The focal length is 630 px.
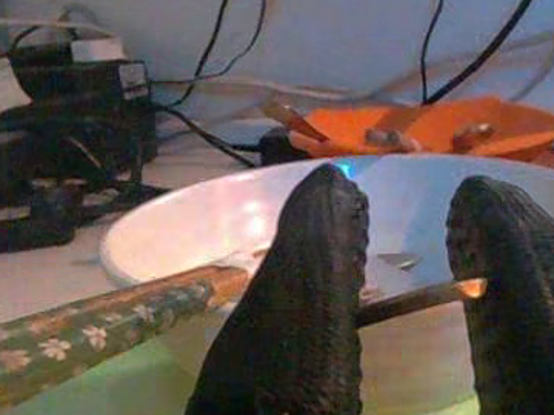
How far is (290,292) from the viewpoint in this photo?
0.07 m

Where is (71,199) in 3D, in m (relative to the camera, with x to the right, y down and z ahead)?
(-0.144, -0.007, 0.459)

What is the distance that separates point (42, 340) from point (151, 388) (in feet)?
0.41

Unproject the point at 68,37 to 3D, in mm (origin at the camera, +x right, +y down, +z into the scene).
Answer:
(-228, -188, 697)

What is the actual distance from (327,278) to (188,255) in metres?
0.17

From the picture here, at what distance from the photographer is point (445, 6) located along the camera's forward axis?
525 millimetres

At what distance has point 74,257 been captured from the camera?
1.350ft

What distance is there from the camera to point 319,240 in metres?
0.08

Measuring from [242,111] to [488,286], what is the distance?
575 mm

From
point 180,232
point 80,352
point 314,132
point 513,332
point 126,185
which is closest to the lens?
point 513,332

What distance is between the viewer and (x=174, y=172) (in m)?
0.59

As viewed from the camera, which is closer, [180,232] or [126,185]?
[180,232]

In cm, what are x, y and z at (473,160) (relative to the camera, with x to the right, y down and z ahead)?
(8.1, -1.9, 24.5)

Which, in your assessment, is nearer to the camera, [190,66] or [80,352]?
[80,352]

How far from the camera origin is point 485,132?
1.165 feet

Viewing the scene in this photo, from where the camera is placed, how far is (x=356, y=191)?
9.8 centimetres

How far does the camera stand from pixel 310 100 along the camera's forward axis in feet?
1.96

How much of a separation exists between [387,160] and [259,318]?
0.684 feet

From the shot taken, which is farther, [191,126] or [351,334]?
[191,126]

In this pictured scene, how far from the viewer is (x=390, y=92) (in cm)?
55.8

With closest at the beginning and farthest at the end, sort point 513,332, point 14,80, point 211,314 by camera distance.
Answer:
point 513,332 < point 211,314 < point 14,80

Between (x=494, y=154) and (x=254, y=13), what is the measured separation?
35.7cm
